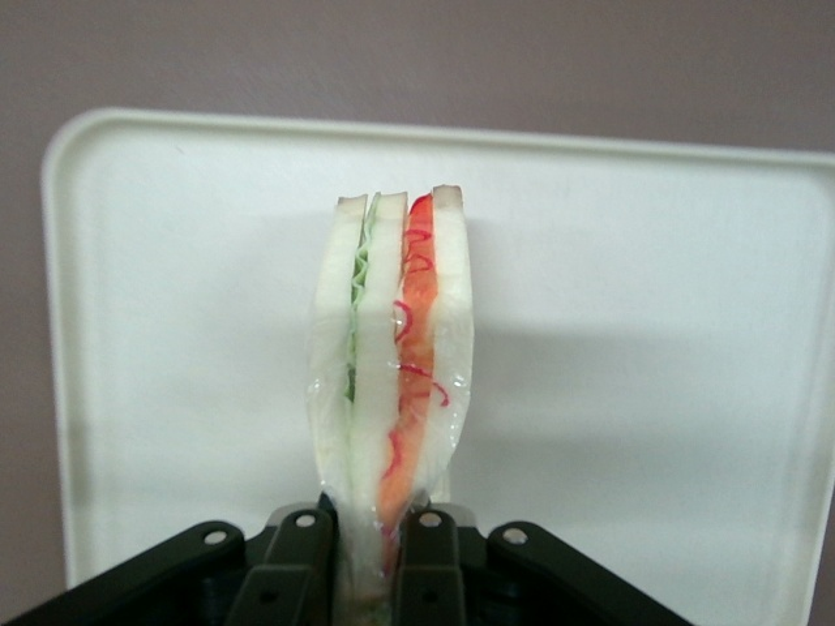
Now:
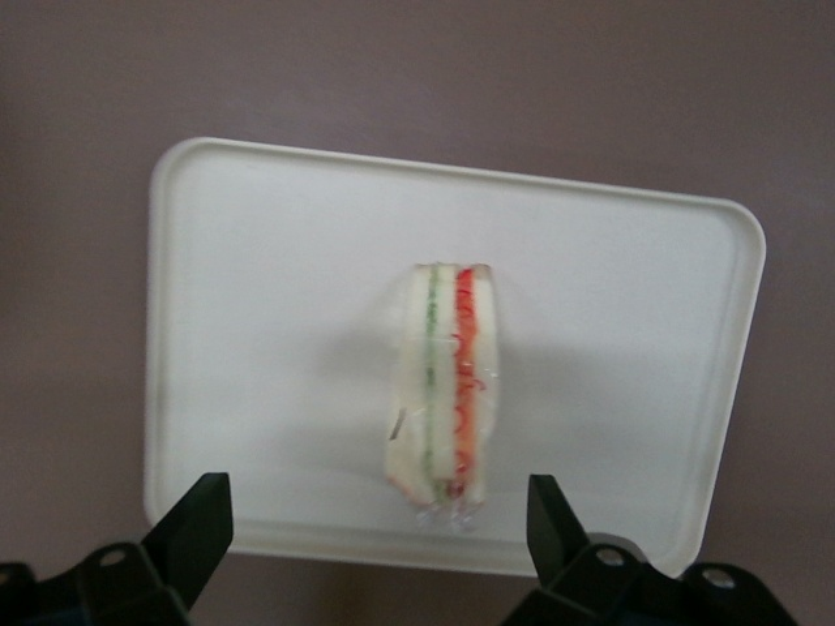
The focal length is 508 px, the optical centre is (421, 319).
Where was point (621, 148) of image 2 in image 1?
[674, 91]
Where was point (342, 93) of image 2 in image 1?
[292, 39]
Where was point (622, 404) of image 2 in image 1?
[691, 435]
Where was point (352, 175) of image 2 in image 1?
[313, 149]
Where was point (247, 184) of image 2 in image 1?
[171, 170]
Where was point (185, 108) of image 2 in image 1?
[80, 72]
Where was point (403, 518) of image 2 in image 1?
hidden
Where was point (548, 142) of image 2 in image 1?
[575, 90]
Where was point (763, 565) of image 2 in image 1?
out of view
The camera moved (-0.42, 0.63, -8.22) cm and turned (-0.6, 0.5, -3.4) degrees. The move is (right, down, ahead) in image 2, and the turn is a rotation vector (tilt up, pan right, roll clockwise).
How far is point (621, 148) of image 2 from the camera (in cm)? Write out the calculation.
In image 1: (674, 91)
Lens distortion: small
Corrected for the turn = (674, 91) rotated by (0.6, -0.5, 3.4) degrees = (683, 101)
Disparity in x = 683 - 621 = 62 px
Pixels from centre = 683 - 421 = 262 px
Depth = (focal length * move right - pixels from centre * move ahead) / disparity = (508 * (-0.42) - 262 * (-8.22)) / 62 = (-213.36 - (-2153.64)) / 62 = 1940.28 / 62 = 31.3 cm
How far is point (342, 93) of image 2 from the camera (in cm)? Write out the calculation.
In image 1: (292, 39)
Lens distortion: small
Corrected for the turn = (292, 39) rotated by (0.6, -0.5, 3.4) degrees = (304, 24)
Disparity in y = 24 - 93 = -69 px
Pixels from centre = 24 - 319 = -295 px
Depth = (focal length * move down - pixels from centre * move ahead) / disparity = (508 * 0.63 - (-295) * (-8.22)) / (-69) = (320.04 - 2424.9) / (-69) = -2104.86 / (-69) = 30.5 cm
